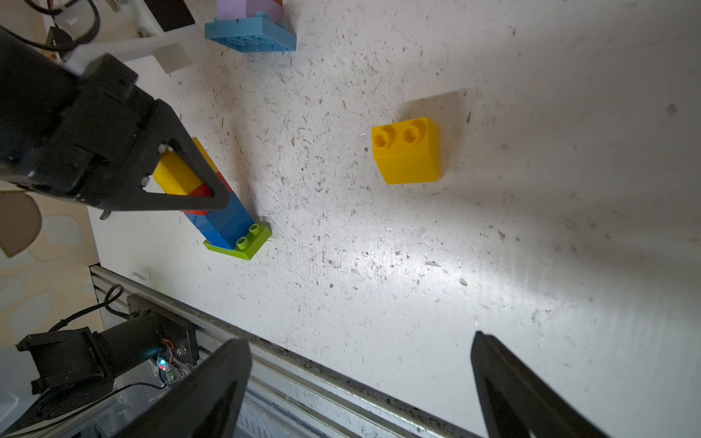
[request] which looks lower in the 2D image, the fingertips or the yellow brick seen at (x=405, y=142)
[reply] The fingertips
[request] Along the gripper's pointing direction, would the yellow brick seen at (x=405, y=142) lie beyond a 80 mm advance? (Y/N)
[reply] N
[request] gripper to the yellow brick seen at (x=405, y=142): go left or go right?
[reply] Right
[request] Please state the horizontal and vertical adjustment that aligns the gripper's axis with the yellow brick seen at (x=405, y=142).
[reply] 24 mm to the right, 62 mm up
